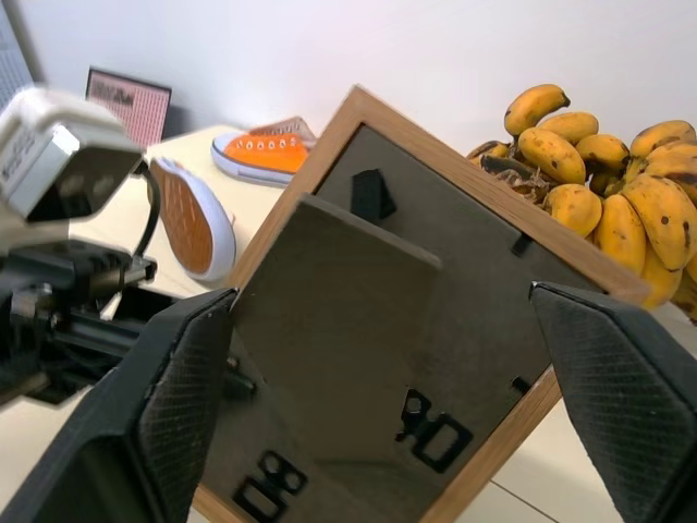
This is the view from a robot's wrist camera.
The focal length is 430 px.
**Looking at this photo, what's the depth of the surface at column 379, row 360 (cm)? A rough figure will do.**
12

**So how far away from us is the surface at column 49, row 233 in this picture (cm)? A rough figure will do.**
17

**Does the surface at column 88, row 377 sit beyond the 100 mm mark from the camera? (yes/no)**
yes

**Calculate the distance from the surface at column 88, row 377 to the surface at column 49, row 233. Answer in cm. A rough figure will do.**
6

